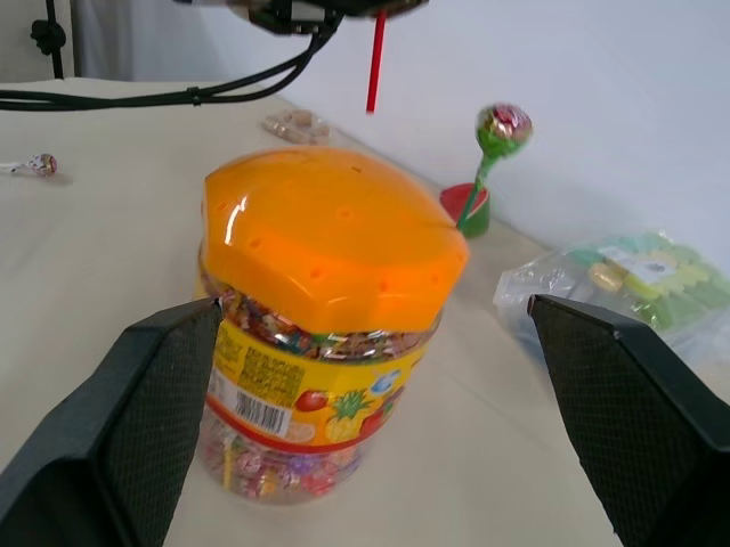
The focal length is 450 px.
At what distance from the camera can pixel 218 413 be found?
9.39 inches

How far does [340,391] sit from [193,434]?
5.37 inches

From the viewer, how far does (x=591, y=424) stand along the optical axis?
0.077m

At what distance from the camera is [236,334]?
0.659 ft

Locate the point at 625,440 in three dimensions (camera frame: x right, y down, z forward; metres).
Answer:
(0.042, 0.026, 0.069)

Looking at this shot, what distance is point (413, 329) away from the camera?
0.659 feet

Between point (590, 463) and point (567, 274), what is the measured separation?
1.453 ft

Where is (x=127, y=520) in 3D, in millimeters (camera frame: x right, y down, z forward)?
(-30, 33, 60)

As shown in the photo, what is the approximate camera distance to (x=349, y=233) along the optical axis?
0.192 m

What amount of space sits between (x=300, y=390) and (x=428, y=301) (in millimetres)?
72

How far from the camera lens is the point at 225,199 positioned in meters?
0.198

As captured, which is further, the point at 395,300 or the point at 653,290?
the point at 653,290

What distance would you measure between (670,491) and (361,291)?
5.07 inches

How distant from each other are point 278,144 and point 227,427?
21.27 inches

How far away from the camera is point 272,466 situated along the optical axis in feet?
0.841

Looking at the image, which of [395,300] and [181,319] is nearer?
[181,319]

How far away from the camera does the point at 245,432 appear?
235 mm

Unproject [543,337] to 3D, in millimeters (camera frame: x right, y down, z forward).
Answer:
(42, 15, 99)

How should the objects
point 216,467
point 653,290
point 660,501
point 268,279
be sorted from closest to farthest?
point 660,501, point 268,279, point 216,467, point 653,290

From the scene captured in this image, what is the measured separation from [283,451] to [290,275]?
11.7 centimetres

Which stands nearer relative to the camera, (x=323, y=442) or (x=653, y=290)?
(x=323, y=442)

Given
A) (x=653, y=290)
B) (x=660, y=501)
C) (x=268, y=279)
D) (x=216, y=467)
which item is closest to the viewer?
(x=660, y=501)

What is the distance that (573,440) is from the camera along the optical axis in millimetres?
83
